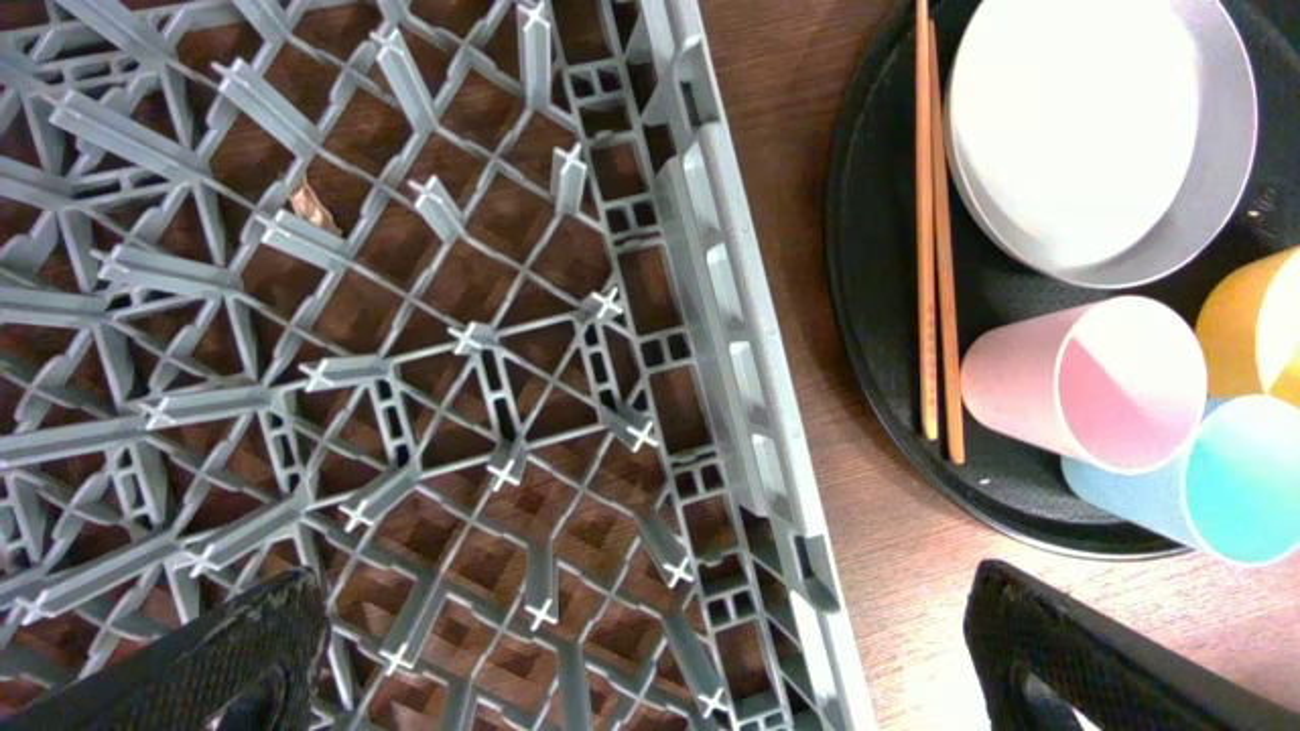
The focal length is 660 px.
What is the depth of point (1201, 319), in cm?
37.7
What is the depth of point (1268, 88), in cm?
39.0
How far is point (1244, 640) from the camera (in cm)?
40.1
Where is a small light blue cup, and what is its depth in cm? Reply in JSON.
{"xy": [1215, 500], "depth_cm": 31.4}
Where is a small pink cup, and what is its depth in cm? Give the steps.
Pixel: (1081, 376)
Opposite edges: (1061, 454), (1112, 300)
Apparent span = √((1112 - 1061)² + (454 - 300)²) = 162 px
Physical span ≈ 7.1 cm
Distance = focal length × physical span / apparent span = 660 × 7.1 / 162 = 28.9 cm
